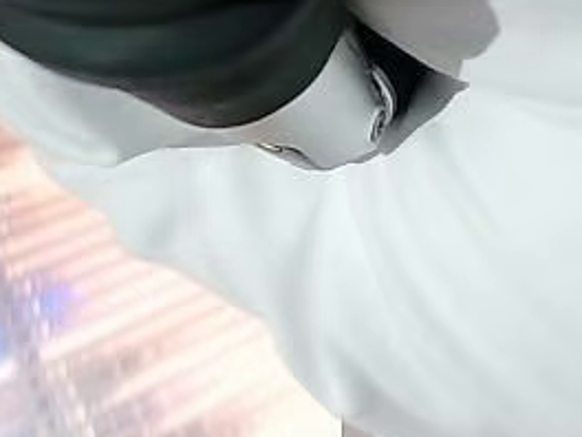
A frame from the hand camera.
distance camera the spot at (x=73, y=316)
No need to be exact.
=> 1.2m.
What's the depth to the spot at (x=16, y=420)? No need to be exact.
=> 1.2m.
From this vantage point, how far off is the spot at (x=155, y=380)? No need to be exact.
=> 1.2m.
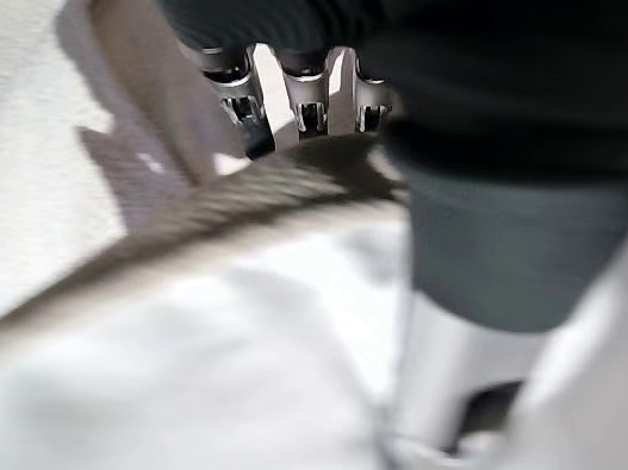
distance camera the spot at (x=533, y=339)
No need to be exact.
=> 0.1m.
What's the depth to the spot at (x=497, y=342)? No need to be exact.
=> 0.1m.
